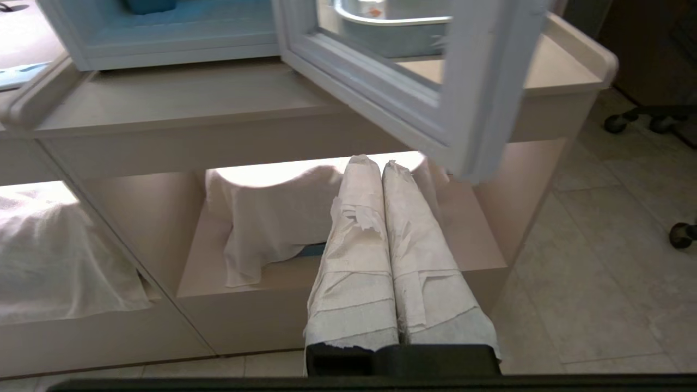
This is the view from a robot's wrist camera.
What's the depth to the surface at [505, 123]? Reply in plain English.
About 301 millimeters from the camera.

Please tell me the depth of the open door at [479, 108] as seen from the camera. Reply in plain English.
280 millimeters or so.

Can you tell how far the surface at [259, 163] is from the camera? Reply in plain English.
Around 564 millimeters.

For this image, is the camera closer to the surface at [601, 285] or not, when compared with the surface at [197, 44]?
No

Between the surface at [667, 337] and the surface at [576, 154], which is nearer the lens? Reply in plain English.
The surface at [667, 337] is closest.

